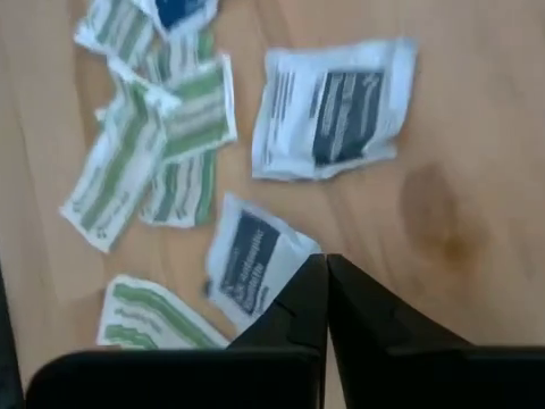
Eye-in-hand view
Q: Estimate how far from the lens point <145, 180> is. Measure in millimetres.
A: 178 millimeters
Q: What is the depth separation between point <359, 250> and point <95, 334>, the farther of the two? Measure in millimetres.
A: 69 millimeters
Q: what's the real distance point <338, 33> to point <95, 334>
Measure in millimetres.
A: 185 millimeters
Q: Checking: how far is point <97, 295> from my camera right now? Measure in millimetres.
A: 195 millimeters
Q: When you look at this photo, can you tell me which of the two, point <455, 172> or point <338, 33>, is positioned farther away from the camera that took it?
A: Point <338, 33>
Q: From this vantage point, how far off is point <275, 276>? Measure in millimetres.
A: 142 millimeters
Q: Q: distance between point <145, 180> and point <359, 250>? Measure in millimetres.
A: 107 millimeters
